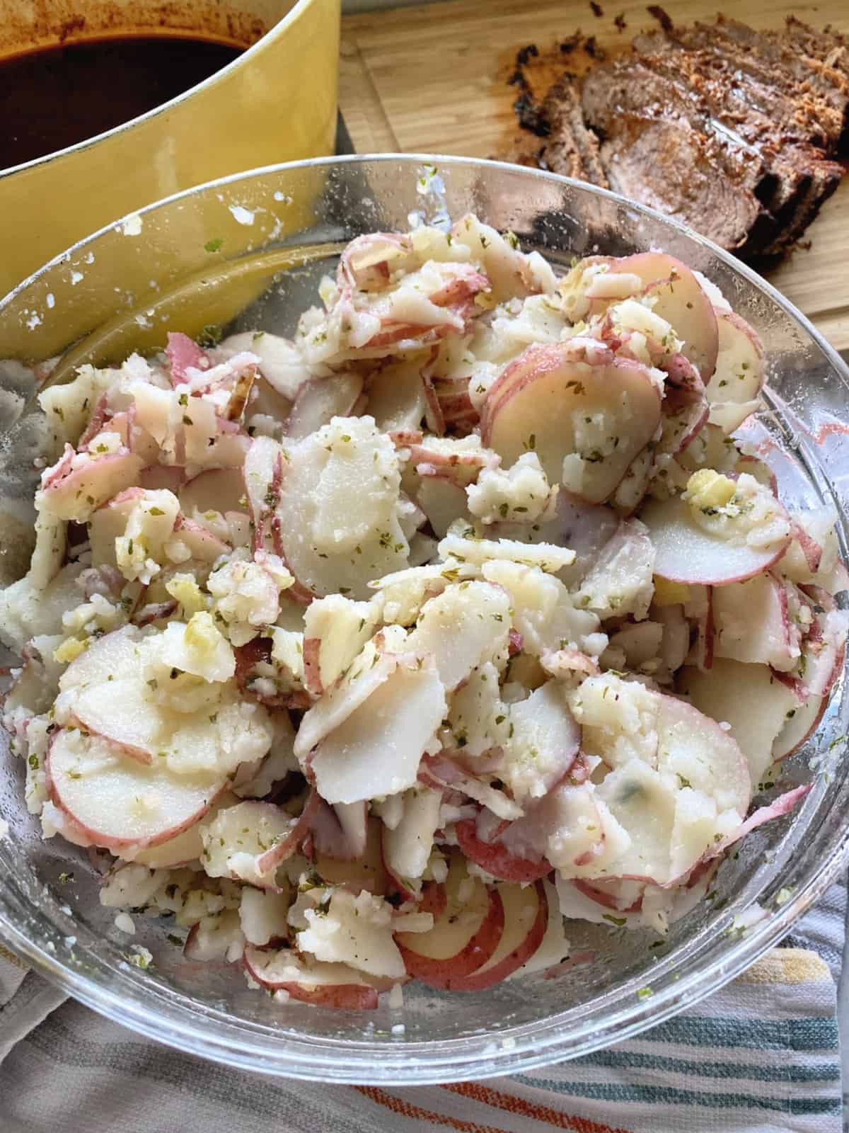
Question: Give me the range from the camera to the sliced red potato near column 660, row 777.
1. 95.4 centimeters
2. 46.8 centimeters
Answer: 2.

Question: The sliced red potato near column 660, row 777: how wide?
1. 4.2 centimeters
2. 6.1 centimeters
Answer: 2.

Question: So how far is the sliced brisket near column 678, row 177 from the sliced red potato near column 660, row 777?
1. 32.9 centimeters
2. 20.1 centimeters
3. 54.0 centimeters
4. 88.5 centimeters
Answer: 1.

